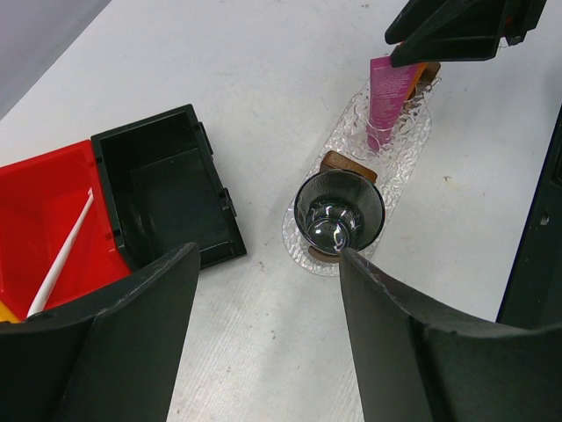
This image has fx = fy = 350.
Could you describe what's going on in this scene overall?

Black gripper fingers reach over a pale tabletop with a red bin and a black bin on the left. Near the middle is a clear, textured tray holding a see-through cup, some brown pieces and a flat pink item. Another black gripper reaches in at the top right, close to the pink item.

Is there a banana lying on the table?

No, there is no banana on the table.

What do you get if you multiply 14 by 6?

84

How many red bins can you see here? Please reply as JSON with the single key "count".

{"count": 1}

What distance is the red bin located at (44, 211) from the camera at, in millimetres?

Roughly 433 millimeters.

